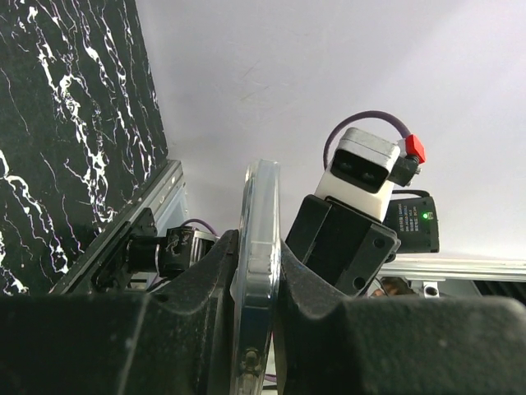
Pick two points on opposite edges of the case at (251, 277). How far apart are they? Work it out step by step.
Real size ≈ 1.3 cm
Edge pixels: (234, 275), (278, 281)
Size in the image = √((278 - 234)² + (281 - 275)²) = 44 px
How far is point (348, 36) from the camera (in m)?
0.567
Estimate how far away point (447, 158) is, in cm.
66.9
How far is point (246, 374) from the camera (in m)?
0.098
